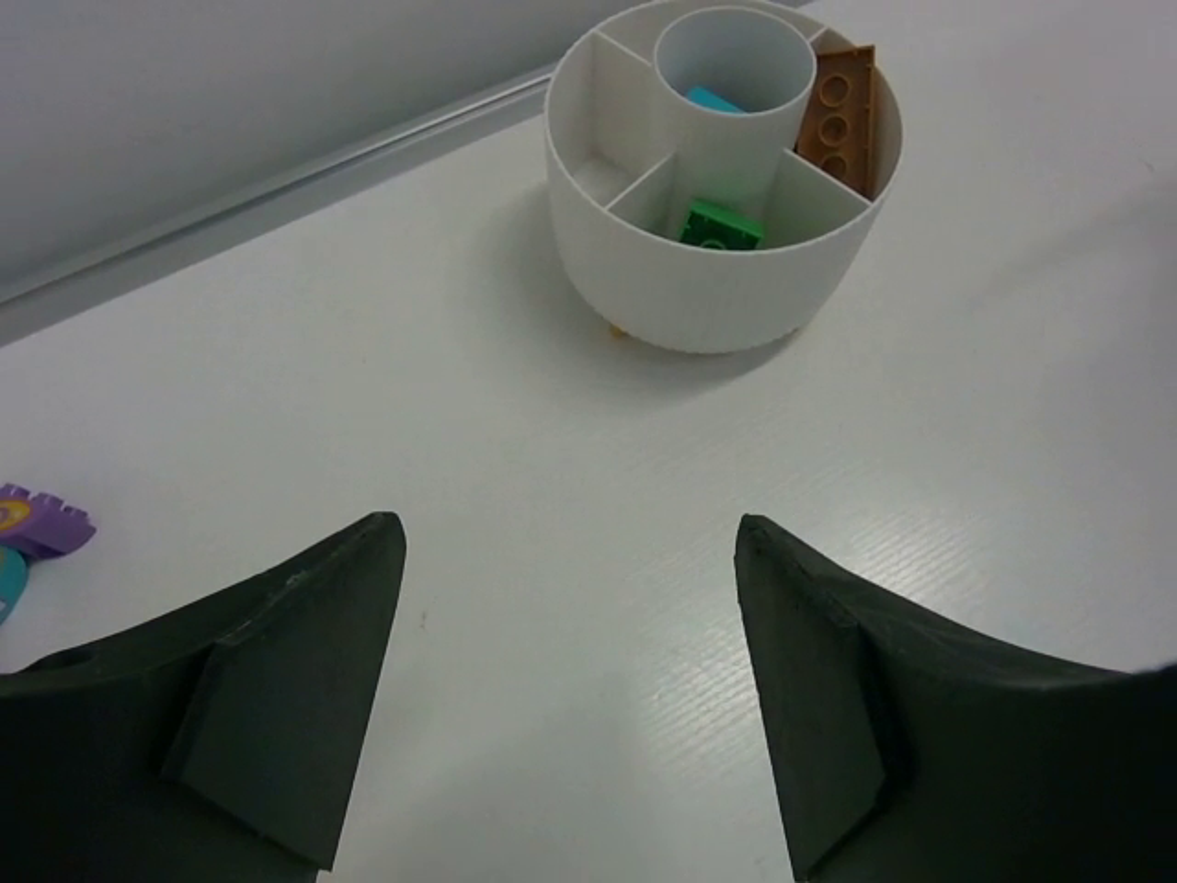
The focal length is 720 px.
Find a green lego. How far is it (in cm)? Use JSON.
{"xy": [712, 225], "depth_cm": 28.2}
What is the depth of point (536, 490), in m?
0.33
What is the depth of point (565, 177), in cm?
27.8
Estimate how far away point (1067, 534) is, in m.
0.32
